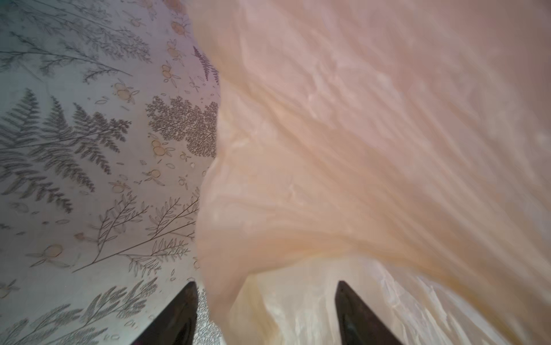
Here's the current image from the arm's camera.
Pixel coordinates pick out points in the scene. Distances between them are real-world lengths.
The spot at (46,245) and the spot at (154,110) are 14.1 cm apart.
The spot at (136,38) and the spot at (53,314) are 25.2 cm apart.
The spot at (46,283) and the spot at (89,14) are 23.0 cm apart.
Checking the spot at (136,38) against the spot at (356,307), the one with less depth is the spot at (356,307).
Checking the spot at (46,245) against the spot at (154,110), the farther from the camera turns out to be the spot at (154,110).
Seen from the camera, the spot at (46,283) lies at a depth of 12.9 cm.
The spot at (53,314) is at a depth of 12.7 cm.
The spot at (89,14) sits 19.2 cm from the camera.
